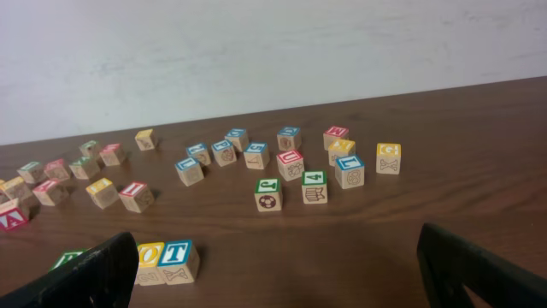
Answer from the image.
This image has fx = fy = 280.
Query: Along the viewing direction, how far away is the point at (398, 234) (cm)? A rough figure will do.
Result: About 29 centimetres
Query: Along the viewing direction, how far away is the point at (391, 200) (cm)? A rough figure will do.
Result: About 33 centimetres
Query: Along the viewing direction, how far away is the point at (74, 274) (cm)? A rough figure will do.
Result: About 7 centimetres
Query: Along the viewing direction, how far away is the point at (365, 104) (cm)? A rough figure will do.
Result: About 57 centimetres
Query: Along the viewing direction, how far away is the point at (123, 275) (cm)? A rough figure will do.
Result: About 8 centimetres
